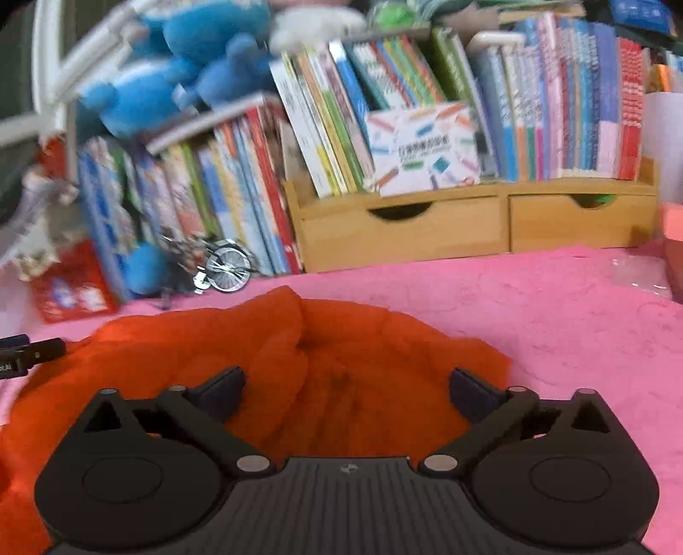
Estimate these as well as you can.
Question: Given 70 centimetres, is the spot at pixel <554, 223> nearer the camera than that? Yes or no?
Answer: yes

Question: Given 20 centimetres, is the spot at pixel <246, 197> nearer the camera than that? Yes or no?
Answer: no

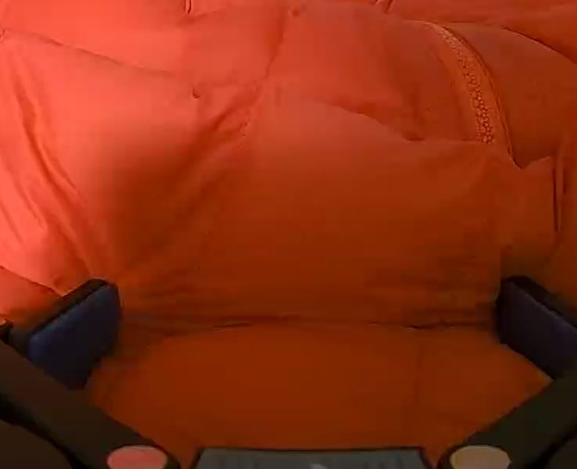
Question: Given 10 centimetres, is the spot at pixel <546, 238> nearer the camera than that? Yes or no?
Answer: no

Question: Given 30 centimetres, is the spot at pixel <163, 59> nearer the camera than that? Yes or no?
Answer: yes

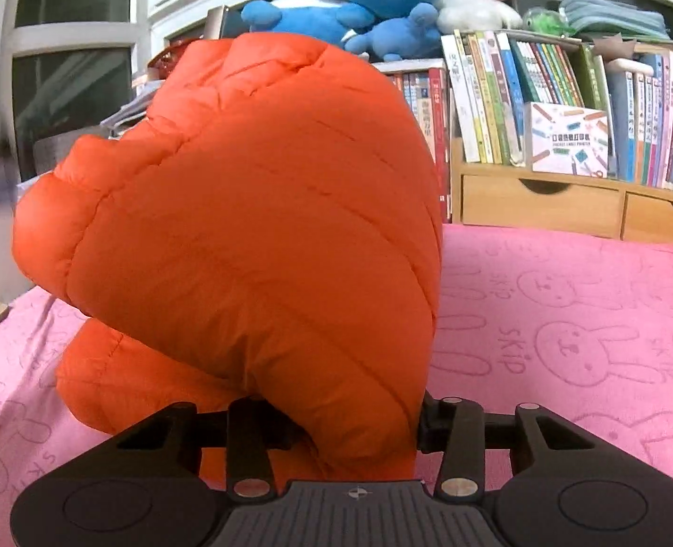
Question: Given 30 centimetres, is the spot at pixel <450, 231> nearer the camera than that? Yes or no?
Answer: no

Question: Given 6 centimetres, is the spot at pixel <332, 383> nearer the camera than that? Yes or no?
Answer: no

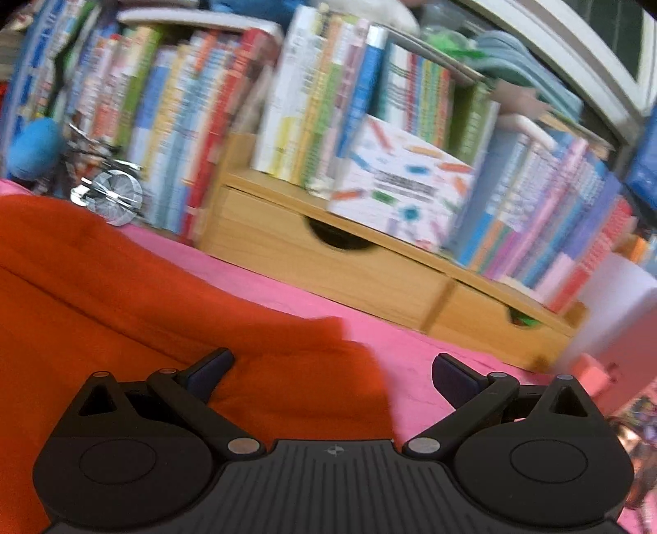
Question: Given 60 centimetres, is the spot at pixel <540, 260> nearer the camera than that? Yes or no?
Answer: yes

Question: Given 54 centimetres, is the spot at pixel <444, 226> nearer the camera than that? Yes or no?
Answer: yes

